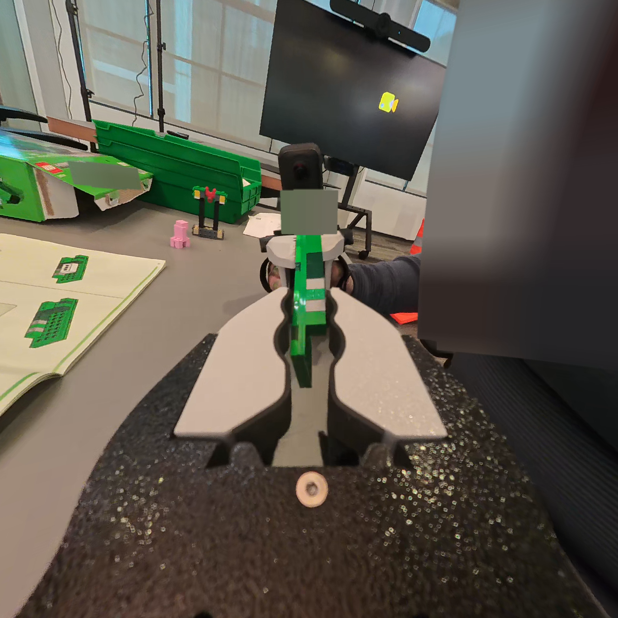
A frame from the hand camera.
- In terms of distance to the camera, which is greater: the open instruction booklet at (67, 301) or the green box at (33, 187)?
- The green box
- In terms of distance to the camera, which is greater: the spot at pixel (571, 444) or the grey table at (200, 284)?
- The grey table at (200, 284)
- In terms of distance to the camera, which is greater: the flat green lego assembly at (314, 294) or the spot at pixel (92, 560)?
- The flat green lego assembly at (314, 294)
